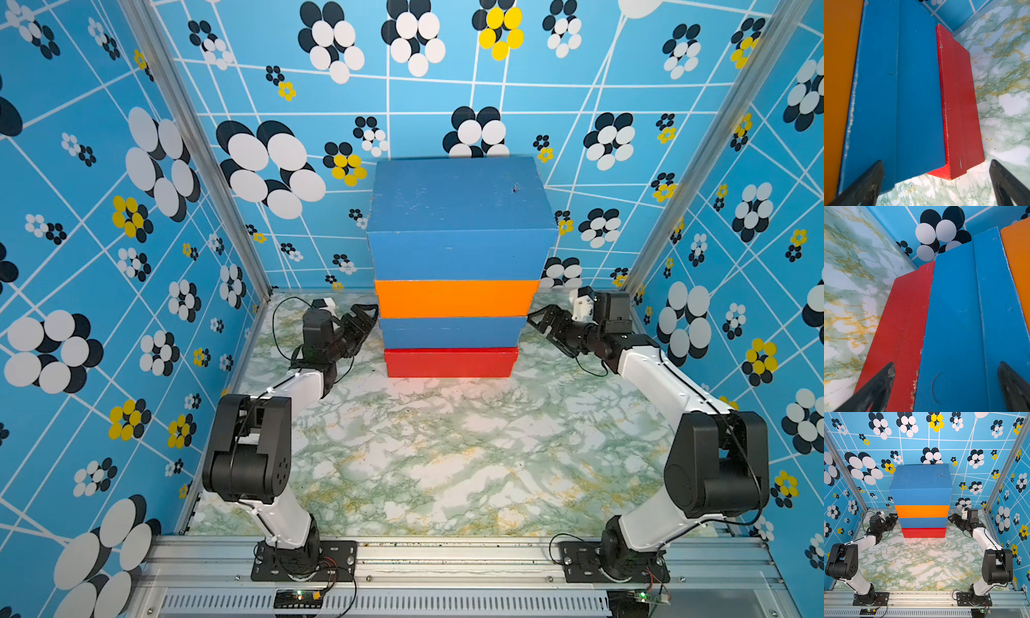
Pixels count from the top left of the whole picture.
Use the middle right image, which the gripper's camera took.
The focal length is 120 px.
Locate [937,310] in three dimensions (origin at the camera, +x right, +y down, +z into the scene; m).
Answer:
(0.016, 0.002, 0.169)

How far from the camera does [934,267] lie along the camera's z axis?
0.22m

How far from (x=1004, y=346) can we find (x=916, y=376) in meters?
0.10

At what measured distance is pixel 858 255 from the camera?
23.5cm

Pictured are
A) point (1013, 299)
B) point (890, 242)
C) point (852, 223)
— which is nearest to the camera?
point (1013, 299)

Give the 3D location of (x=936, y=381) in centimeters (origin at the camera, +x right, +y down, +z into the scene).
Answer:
(1.2, 7.2, 12.7)

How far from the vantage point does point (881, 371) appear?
0.09 metres

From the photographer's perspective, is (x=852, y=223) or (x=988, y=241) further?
(x=852, y=223)

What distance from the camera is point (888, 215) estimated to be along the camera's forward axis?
29.2 centimetres

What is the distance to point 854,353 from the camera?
20.7 centimetres

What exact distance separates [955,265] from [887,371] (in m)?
0.16

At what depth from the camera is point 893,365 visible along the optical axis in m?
0.10

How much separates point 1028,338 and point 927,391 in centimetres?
11.3

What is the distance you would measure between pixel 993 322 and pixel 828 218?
28.5cm

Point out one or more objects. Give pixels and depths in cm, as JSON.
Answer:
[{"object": "red box", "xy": [904, 322], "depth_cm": 20.9}]

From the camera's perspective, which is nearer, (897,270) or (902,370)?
(902,370)

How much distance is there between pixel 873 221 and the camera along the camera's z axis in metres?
0.28

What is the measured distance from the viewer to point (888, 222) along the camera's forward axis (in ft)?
1.00
